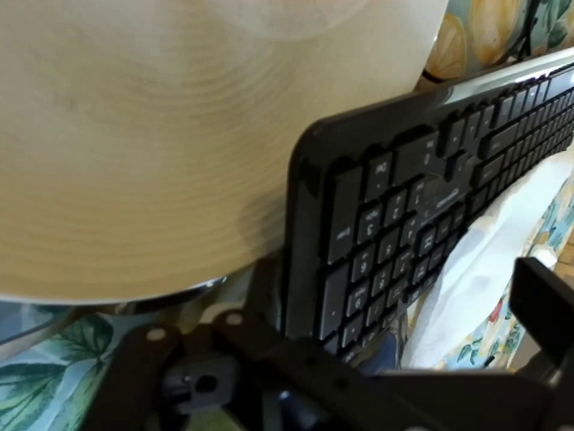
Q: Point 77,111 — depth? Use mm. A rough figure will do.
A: Roughly 113 mm from the viewpoint.
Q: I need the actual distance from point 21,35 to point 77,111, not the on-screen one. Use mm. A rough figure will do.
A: Best guess: 20 mm.
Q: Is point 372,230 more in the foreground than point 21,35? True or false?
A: false
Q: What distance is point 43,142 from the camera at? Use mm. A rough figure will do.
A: 109 mm from the camera.
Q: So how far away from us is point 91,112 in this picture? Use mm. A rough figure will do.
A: Looks like 116 mm.
